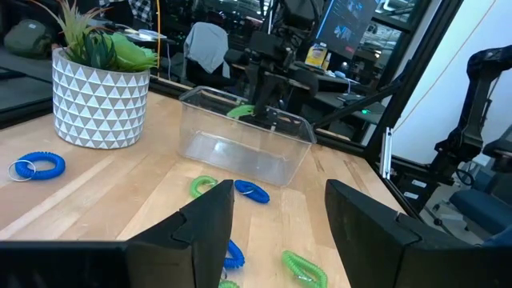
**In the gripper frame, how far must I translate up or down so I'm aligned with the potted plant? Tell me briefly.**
A correction of 0.040 m up.

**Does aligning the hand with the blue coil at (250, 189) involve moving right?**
No

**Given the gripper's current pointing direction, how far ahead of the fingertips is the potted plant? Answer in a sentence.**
It's 0.280 m.

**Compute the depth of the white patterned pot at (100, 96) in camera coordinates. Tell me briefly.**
About 0.366 m from the camera.

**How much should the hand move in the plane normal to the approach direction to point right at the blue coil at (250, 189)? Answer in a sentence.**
Go 0.024 m to the left and 0.151 m down.

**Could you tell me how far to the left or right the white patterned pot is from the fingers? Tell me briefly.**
Something like 0.236 m to the left.

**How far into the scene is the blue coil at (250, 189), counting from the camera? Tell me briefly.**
About 0.418 m.

